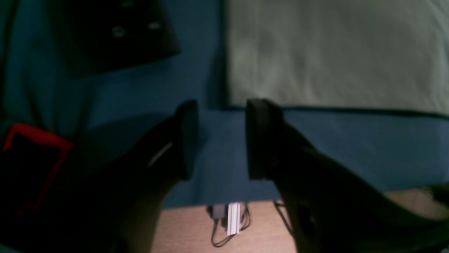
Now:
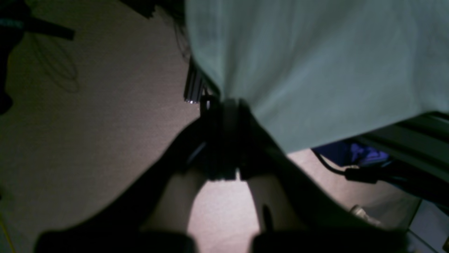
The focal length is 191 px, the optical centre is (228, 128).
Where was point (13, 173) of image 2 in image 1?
out of view
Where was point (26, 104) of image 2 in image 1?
hidden
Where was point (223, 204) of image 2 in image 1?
out of view
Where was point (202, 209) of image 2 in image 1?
out of view
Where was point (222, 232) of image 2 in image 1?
out of view
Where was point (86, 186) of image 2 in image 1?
out of view
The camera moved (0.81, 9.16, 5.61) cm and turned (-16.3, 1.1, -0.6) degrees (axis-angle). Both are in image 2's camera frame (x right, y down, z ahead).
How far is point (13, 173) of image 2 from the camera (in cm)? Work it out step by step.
Same point in image 1: out of view, so can't triangulate
Estimated depth ≈ 75.8 cm
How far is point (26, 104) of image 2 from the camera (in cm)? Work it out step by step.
Same point in image 1: hidden, so can't triangulate
Estimated depth ≈ 70.1 cm
